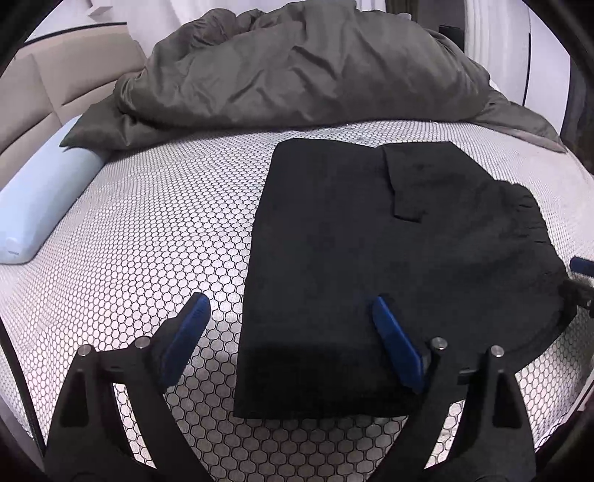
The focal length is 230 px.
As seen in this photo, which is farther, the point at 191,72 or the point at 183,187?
the point at 191,72

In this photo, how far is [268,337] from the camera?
4.56 inches

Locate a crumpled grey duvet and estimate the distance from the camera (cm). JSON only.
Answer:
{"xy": [297, 74], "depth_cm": 40.4}

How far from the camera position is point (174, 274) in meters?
0.195

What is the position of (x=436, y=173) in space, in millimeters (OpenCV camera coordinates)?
(160, -71, 211)

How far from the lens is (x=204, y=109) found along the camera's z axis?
0.444 metres

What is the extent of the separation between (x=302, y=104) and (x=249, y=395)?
0.483 metres

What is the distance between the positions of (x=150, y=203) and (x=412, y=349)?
36.5cm

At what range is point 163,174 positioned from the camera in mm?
376

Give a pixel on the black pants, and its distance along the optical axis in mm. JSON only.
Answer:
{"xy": [353, 241], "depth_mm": 163}

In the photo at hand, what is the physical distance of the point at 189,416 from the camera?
0.348 ft

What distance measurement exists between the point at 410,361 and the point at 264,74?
553mm

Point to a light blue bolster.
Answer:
[41, 207]

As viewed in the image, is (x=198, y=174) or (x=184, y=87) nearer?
(x=198, y=174)

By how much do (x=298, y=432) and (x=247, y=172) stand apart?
32.7cm

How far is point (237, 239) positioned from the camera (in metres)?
0.222

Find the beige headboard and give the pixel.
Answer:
[55, 85]

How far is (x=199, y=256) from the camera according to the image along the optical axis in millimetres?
210

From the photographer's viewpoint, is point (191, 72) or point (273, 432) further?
point (191, 72)

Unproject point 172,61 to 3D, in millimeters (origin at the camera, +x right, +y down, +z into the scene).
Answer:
(-337, -493, 436)

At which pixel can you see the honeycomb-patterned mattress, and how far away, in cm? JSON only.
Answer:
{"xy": [148, 230], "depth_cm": 25.0}

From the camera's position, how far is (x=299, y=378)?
10.0 cm
